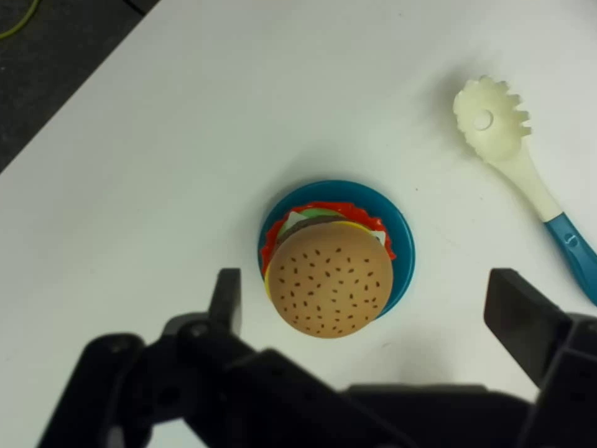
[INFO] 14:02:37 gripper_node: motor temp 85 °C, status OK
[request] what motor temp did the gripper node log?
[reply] 85 °C
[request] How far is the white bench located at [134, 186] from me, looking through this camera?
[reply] 30.6 cm or so.
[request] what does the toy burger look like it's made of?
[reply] It looks like molded plastic or foam.
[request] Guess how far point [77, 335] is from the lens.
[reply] Around 33.8 cm.
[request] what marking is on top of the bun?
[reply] small dark seed-like specks
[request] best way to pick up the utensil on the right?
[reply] grip it by the handle
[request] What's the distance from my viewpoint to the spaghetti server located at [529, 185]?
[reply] 27.2 cm, roughly.
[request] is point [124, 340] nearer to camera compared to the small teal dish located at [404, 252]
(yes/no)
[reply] yes
